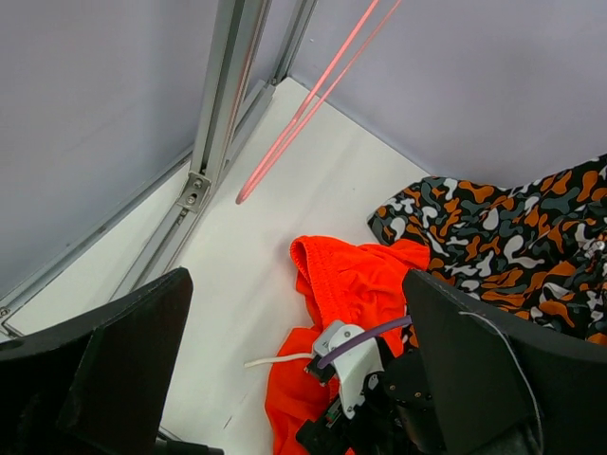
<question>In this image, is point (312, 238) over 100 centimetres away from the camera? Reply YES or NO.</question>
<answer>NO</answer>
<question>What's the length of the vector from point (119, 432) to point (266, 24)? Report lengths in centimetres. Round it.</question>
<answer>70 centimetres</answer>
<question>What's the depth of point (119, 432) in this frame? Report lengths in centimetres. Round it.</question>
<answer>9 centimetres</answer>
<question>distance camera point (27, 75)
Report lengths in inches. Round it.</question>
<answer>12 inches</answer>
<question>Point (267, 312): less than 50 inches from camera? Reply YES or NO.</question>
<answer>YES</answer>
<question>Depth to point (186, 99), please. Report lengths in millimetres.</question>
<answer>550 millimetres</answer>
